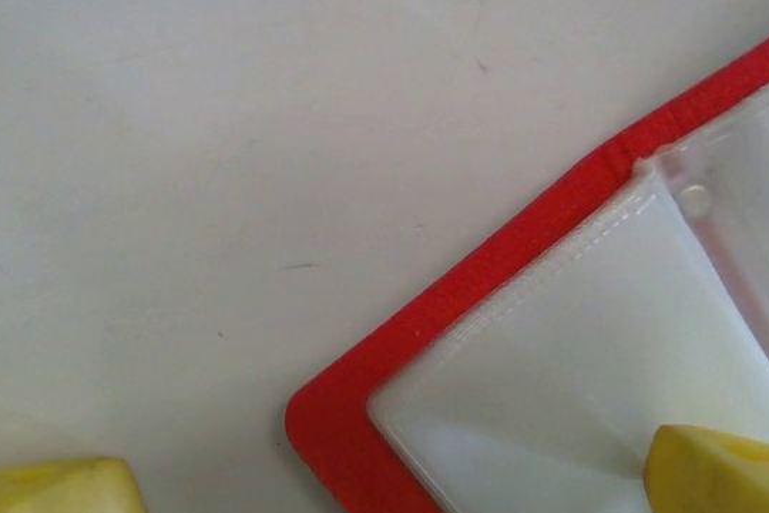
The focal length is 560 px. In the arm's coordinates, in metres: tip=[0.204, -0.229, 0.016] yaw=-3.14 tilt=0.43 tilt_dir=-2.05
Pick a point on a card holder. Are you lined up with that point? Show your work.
Card holder: pixel (662, 314)
Where the gripper would land: (364, 457)
Error right in the image ≈ 0.052 m
Error up in the image ≈ 0.023 m
Image right, in the arm's axes = (cos(yaw), sin(yaw)) = (cos(-3.14), sin(-3.14)) = (-1.000, -0.002)
Image up, in the arm's axes = (-sin(yaw), cos(yaw)) = (0.002, -1.000)
Move = error right * image right + error up * image up = 0.052 * (-1.000, -0.002) + 0.023 * (0.002, -1.000) = (-0.052, -0.023) m
New position = tip + move = (0.204, -0.229) + (-0.052, -0.023) = (0.152, -0.252) m
Distance to move = sqrt((-0.052)^2 + (-0.023)^2) = 0.057 m
Lined up (within 0.02 m)? 0.057 >= 0.02, so no
